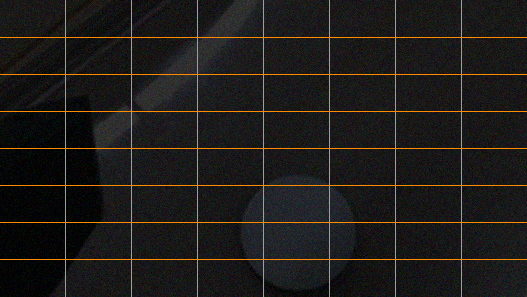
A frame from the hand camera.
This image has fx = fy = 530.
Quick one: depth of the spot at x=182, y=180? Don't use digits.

eighteen centimetres

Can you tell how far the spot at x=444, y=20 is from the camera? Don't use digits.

nineteen centimetres

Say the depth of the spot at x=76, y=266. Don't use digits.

seventeen centimetres

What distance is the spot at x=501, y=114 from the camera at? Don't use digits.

eighteen centimetres

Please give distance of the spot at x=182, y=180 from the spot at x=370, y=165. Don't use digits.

six centimetres

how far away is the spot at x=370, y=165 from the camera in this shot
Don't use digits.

eighteen centimetres

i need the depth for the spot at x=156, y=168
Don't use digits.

eighteen centimetres

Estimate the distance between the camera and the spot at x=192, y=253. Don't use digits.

seventeen centimetres

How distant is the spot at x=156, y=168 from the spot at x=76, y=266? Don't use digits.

four centimetres

